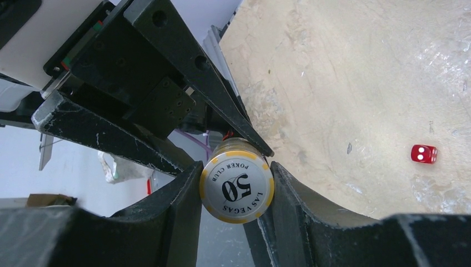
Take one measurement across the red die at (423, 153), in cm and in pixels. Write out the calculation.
True size ~ 1.8 cm
Opposite edges: (422, 162), (425, 145)
Apparent size = sqrt((425 - 422)**2 + (162 - 145)**2) = 17 px
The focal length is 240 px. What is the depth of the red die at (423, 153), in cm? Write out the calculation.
Distance = focal length * true size / apparent size = 240 * 1.8 / 17 = 25.4 cm
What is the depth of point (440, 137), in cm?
24.0
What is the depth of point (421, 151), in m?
0.24
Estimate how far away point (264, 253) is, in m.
0.41
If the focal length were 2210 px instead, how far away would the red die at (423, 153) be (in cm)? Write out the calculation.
Distance = focal length * true size / apparent size = 2210 * 1.8 / 17 = 234.0 cm
